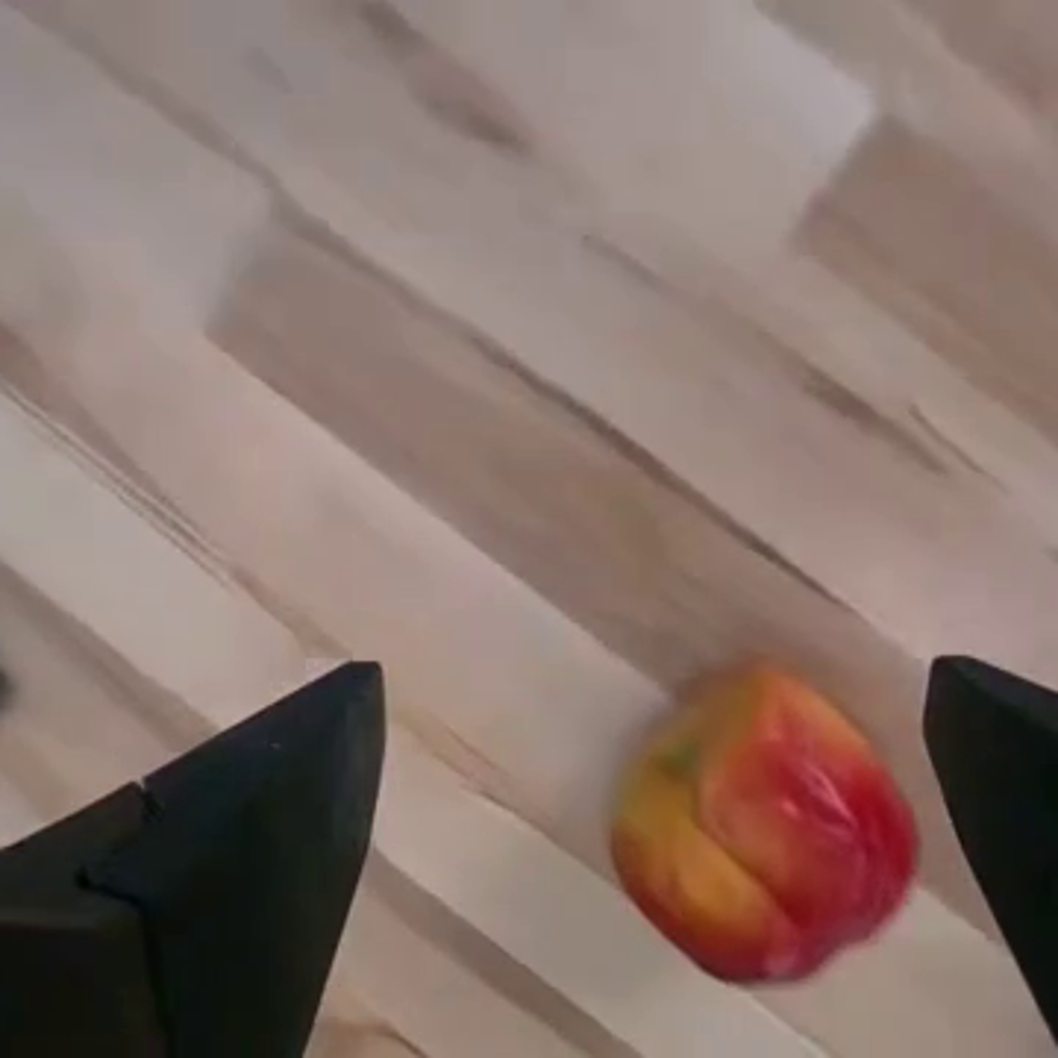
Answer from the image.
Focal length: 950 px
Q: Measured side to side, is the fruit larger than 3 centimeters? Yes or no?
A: yes
